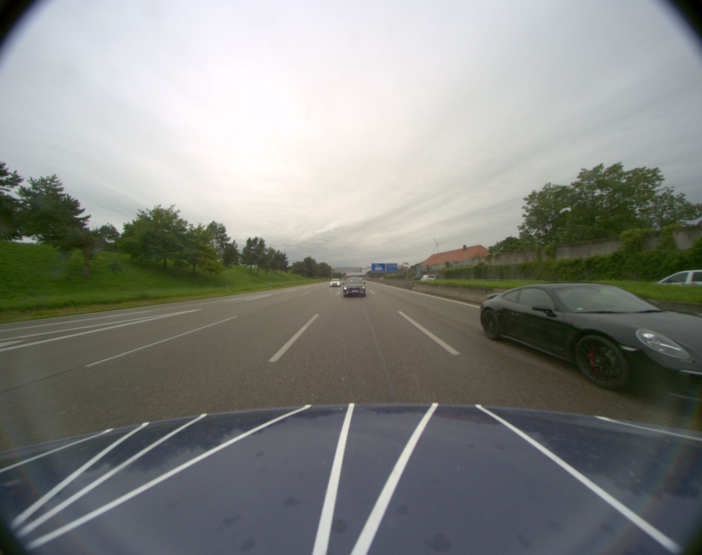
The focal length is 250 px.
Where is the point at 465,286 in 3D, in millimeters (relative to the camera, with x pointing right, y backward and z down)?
(6720, -14639, 364)

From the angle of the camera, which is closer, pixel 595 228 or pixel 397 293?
pixel 397 293

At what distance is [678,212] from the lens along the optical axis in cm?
3883

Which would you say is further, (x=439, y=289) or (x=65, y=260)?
(x=65, y=260)

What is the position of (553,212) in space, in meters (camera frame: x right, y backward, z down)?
(35.92, -44.01, -12.02)

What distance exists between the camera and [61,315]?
15678 millimetres

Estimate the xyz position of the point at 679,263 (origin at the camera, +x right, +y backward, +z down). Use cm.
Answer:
(3012, -2267, -153)

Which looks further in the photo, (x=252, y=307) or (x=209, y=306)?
(x=209, y=306)

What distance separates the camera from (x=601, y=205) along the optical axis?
3144cm

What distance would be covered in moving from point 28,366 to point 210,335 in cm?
345

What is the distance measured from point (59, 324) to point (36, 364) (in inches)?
354

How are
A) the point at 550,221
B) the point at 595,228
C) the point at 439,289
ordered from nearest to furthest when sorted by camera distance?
the point at 439,289
the point at 595,228
the point at 550,221

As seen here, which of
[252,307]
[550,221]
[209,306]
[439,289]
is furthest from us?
[550,221]

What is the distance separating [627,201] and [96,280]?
6016 cm

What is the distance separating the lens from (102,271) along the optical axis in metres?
27.6

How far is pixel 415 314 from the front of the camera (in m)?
10.4

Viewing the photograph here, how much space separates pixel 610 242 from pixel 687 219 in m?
25.8

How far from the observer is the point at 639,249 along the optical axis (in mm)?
26280

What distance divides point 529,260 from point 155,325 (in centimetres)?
4898

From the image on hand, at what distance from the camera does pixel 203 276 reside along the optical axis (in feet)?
144

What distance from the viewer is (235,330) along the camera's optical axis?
8.41 metres

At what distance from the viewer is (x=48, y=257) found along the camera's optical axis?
83.5ft

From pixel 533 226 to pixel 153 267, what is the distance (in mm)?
59714
